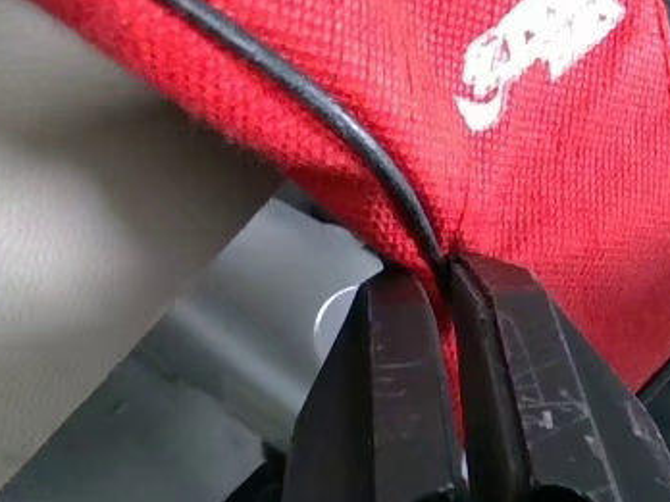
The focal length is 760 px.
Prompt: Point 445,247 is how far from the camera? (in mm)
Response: 96 millimeters

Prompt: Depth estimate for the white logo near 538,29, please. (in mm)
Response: 109 millimeters

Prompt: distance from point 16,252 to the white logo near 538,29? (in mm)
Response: 77 millimeters

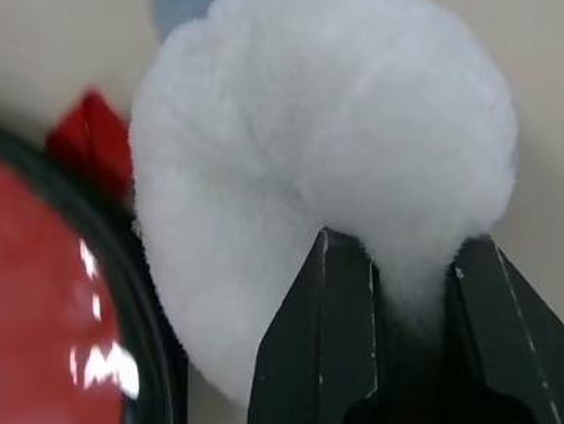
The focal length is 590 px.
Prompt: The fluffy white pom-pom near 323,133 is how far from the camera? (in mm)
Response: 81 millimeters

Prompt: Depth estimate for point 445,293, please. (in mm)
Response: 76 millimeters

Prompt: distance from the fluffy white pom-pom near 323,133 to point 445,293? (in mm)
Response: 27 millimeters

